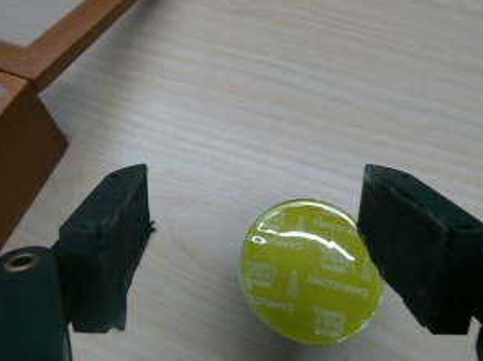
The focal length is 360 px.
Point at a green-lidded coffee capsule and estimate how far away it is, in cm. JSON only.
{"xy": [311, 283], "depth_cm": 12.6}
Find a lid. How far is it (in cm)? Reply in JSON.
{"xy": [35, 59], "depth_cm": 16.1}
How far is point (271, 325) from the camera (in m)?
0.120
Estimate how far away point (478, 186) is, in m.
0.187
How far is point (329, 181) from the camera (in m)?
0.187
